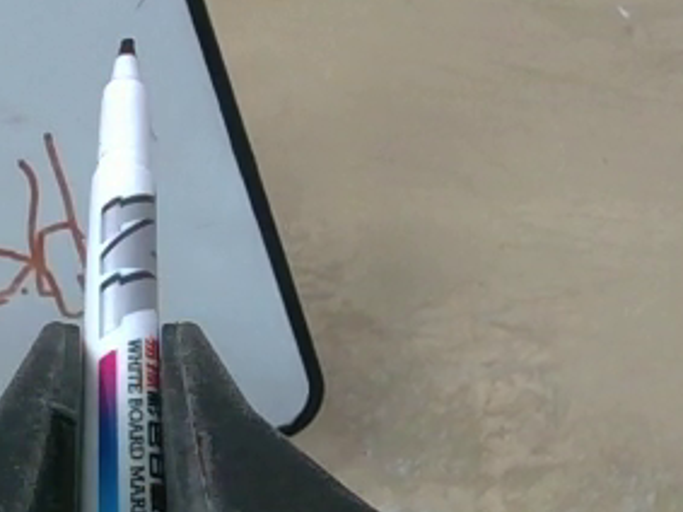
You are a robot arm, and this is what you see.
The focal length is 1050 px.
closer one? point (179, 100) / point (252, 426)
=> Point (252, 426).
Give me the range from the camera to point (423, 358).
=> 17 inches.
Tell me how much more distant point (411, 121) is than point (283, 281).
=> 5 inches.
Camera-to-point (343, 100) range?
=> 21 inches.
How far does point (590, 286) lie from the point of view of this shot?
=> 18 inches.
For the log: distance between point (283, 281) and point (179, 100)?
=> 3 inches.
